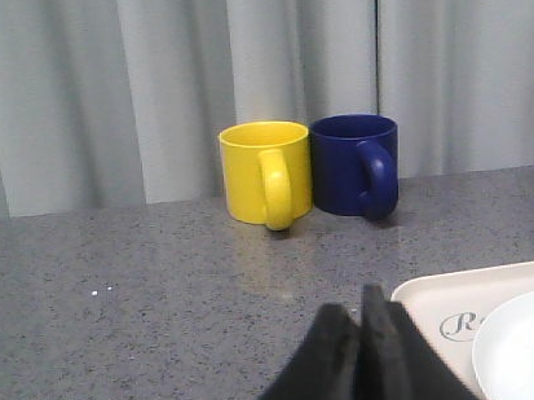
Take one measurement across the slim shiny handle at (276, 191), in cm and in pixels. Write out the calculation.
Physical size ≈ 7.4 cm
Edges: (272, 149), (280, 229)
Size in the image = √((280 − 272)² + (229 − 149)²) = 80 px
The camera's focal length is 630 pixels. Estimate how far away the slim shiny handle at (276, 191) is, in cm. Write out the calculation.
Distance from the camera = focal length × physical size / size in the image = 630 × 7.4 / 80 = 58.3 cm
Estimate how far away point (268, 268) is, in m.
0.534
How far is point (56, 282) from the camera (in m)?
0.527
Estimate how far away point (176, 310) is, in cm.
48.0
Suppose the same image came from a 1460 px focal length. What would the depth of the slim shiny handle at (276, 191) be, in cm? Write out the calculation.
Distance from the camera = focal length × physical size / size in the image = 1460 × 7.4 / 80 = 135.1 cm
